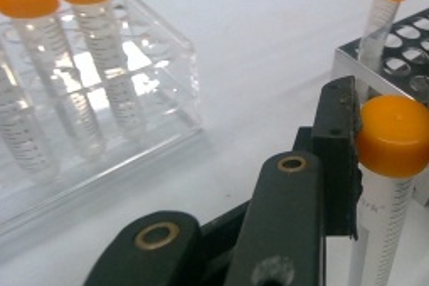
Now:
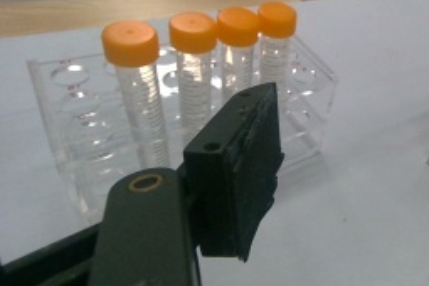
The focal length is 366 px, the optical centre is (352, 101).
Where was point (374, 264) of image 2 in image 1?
hidden
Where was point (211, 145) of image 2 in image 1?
on the gripper
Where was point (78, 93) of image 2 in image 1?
out of view
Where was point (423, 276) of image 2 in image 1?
hidden
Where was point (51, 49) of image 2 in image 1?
out of view
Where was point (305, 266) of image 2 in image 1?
hidden
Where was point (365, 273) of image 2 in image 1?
hidden
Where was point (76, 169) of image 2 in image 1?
out of view
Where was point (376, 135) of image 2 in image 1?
[267, 103]
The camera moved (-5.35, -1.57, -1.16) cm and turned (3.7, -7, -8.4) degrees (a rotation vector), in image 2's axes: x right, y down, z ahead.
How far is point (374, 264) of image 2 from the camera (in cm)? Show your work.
Match in image 1: hidden, so can't triangulate
Depth ≈ 22.6 cm
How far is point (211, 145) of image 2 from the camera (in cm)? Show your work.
Match in image 1: it moves with the camera, so can't triangulate
Depth ≈ 7.1 cm
